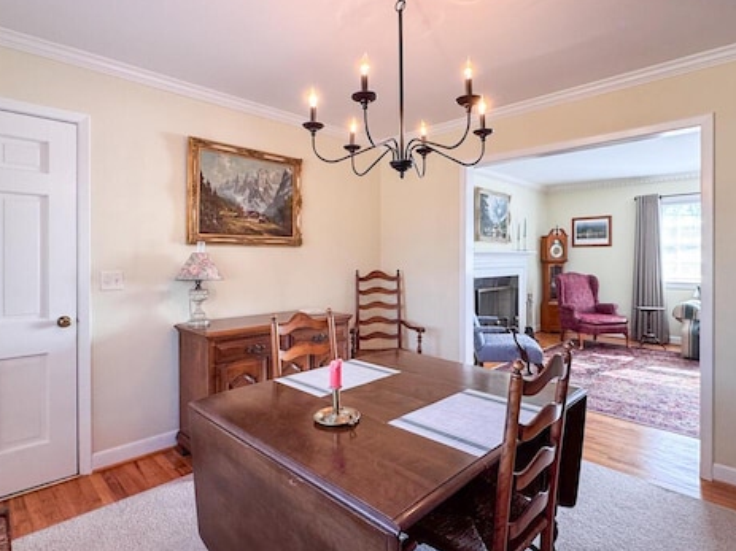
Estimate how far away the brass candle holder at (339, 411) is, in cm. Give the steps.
Edge pixels: (312, 416), (361, 416)
Actual size: about 15.7 cm
Size in the image = 361 - 312 = 49 px
Focal length: about 430 px
Depth = focal length * actual size / size in the image = 430 * 15.7 / 49 = 137.8 cm
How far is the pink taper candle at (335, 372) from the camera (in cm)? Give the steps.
Edge pixels: (336, 358), (336, 391)
Actual size: about 10.3 cm
Size in the image = 391 - 358 = 33 px
Depth = focal length * actual size / size in the image = 430 * 10.3 / 33 = 134.2 cm
